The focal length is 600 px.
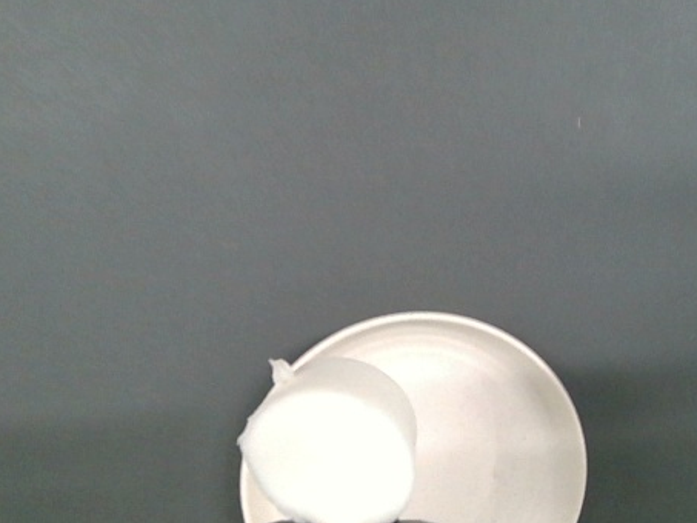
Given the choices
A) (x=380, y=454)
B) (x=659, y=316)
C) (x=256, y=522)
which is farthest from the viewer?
(x=659, y=316)

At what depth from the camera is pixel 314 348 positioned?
322 millimetres

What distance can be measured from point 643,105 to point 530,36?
0.078m

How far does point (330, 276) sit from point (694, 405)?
0.244 meters

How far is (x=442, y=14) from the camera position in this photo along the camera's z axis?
0.334 metres

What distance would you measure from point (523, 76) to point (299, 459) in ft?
0.924

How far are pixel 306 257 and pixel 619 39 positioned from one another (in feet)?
0.713

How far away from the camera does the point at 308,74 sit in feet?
1.103

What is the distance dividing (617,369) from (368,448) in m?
0.284

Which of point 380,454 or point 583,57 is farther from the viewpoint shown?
point 583,57

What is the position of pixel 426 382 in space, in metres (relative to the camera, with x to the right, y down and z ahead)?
(0.047, 0.072, 0.348)

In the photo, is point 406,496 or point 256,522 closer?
point 406,496

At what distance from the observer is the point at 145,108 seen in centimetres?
33.6

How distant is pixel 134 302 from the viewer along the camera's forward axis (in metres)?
0.346

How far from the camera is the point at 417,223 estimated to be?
34.4 centimetres

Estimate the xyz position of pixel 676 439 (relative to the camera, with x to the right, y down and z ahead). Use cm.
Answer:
(20.9, 11.3, 35.7)

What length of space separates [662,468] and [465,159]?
0.767 feet

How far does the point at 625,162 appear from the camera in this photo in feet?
1.121

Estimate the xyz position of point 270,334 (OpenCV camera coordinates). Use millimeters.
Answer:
(-45, 43, 349)

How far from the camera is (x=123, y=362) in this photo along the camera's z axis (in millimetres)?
349

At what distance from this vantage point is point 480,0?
1.093 ft

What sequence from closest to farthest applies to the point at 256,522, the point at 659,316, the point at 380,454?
1. the point at 380,454
2. the point at 256,522
3. the point at 659,316

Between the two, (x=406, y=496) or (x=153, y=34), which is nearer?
(x=406, y=496)
